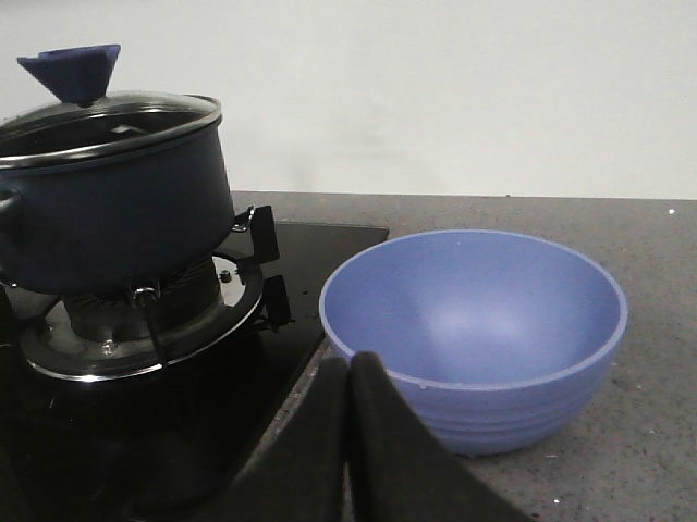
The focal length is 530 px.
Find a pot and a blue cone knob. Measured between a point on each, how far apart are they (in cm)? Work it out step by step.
Pot: at (110, 207), depth ≈ 30.8 cm
Blue cone knob: at (72, 72), depth ≈ 32.8 cm
Difference across the image ≈ 9.0 cm
Depth difference = 32.8 - 30.8 = 2.0 cm
Straight-line distance = √(difference across the image² + depth difference²) = √(9.0² + 2.0²) = 9.2 cm
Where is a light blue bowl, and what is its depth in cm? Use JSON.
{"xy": [475, 327], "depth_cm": 34.1}
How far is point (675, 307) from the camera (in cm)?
36.8
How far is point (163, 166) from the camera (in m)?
0.317
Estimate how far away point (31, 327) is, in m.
0.396
